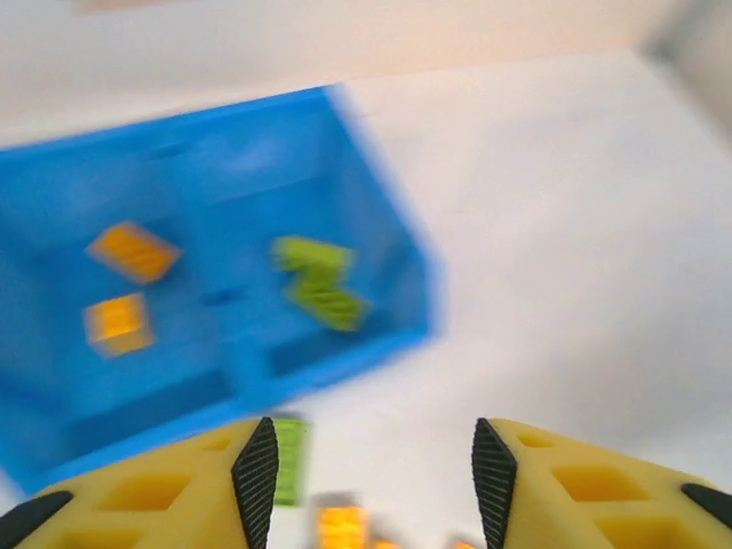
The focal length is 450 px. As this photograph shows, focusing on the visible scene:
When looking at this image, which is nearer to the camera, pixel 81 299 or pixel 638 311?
pixel 81 299

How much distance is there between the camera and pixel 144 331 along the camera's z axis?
0.388m

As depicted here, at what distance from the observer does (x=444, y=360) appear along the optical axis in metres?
0.423

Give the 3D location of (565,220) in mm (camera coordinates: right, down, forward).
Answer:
(236, -64, 531)

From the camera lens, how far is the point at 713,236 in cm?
55.8

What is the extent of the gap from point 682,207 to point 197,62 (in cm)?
61.6

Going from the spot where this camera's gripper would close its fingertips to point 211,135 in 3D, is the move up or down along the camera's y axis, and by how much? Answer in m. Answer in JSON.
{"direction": "up", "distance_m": 0.154}

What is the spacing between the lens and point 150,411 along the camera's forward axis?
360 millimetres

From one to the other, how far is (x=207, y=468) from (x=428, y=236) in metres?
0.435

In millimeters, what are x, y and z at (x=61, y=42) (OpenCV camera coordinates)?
(-292, -221, 426)

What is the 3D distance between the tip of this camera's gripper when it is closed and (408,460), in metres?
0.309

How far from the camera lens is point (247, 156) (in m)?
0.425

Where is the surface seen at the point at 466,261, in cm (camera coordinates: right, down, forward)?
(10.6, -1.3, 48.1)

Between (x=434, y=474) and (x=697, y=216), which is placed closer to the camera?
(x=434, y=474)

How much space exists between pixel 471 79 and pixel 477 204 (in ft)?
0.725

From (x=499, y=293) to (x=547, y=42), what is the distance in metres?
0.420

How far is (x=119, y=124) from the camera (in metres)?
0.507

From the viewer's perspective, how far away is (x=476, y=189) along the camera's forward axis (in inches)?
20.99

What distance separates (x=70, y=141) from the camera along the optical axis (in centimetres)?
34.0

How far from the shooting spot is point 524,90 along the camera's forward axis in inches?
25.04

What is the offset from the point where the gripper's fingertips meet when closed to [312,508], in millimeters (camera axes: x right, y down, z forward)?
(-43, 148, 254)

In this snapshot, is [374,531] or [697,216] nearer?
[374,531]

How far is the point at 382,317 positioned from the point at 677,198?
441mm

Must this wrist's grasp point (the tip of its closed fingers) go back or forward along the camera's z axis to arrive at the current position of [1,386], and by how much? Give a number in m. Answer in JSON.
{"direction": "forward", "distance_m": 0.180}

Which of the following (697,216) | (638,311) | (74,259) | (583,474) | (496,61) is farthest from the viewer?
(496,61)

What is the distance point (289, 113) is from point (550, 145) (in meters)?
0.362

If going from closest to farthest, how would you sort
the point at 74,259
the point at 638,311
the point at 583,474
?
the point at 583,474, the point at 74,259, the point at 638,311
